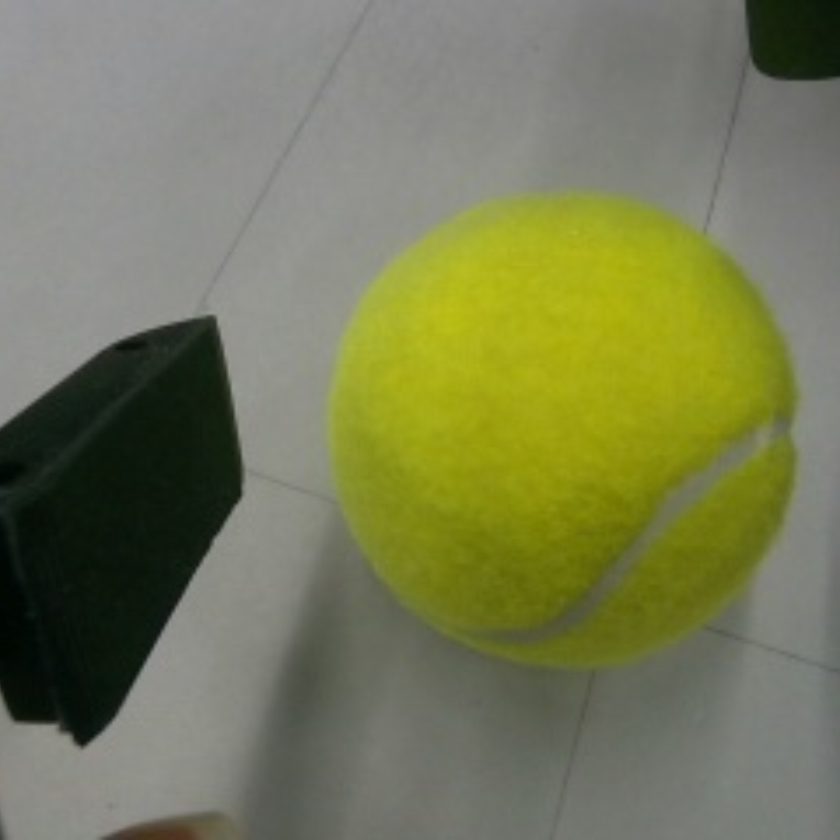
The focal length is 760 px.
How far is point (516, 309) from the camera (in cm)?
8.6
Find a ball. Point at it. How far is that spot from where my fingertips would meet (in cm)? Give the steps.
Where the fingertips would meet: at (558, 387), depth ≈ 10.8 cm
Ball: at (565, 428), depth ≈ 8.1 cm
Forward = object depth - fingertip depth = 8.1 - 10.8 = -2.7 cm
Right of the fingertips ≈ 0.0 cm
Down from the fingertips ≈ 0.6 cm
Distance = sqrt(forward^2 + right^2 + down^2) = sqrt((-2.7)^2 + 0.0^2 + 0.6^2) = 2.8 cm
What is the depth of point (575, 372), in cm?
8.3
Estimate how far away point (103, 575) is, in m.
0.066
